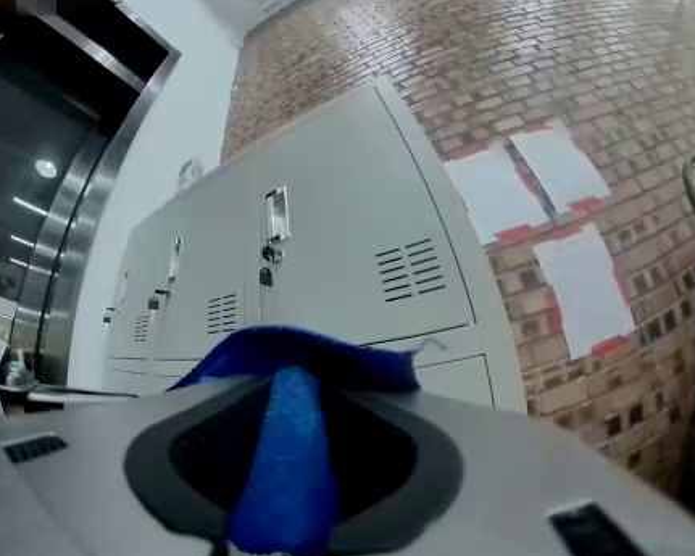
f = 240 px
If you measured straight from the point at (299, 374) to the point at (107, 219) with a ruler, what would you get? A rough figure will do.
about 95 centimetres
Can you tell how far the point at (320, 31) is from the camera? A rough figure will do.
about 135 centimetres
dist the point at (320, 31) to the point at (397, 348)? A rough figure will do.
about 226 centimetres
Calculate the distance from the point at (258, 161) to the point at (323, 321). A rough figure will do.
about 35 centimetres
